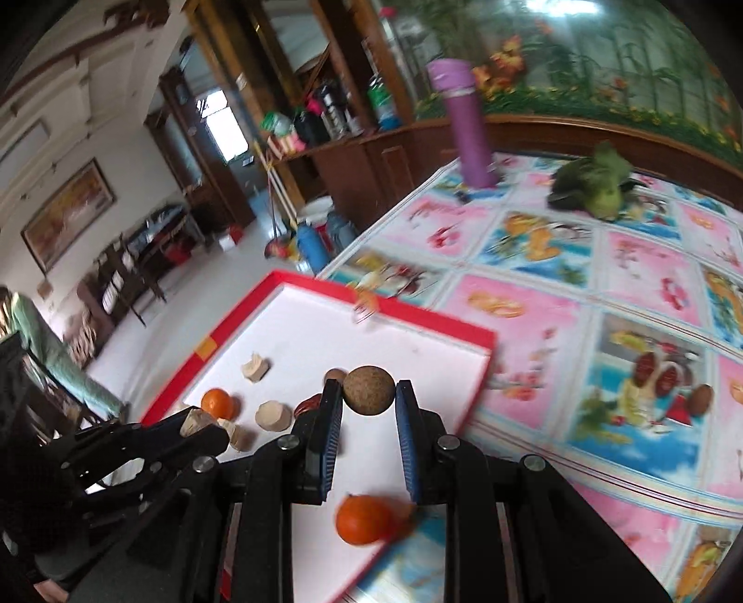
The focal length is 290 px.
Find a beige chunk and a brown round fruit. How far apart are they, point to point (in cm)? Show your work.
Beige chunk: at (272, 415), depth ≈ 20.4 cm
Brown round fruit: at (367, 386), depth ≈ 11.4 cm
Offset across the image ≈ 8.9 cm
Depth offset = 20.4 − 11.4 = 9.0 cm
Total distance = √(offset across the image² + depth offset²) = √(8.9² + 9.0²) = 12.7 cm
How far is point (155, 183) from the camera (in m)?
3.309
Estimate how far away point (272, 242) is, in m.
2.258
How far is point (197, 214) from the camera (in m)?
3.554
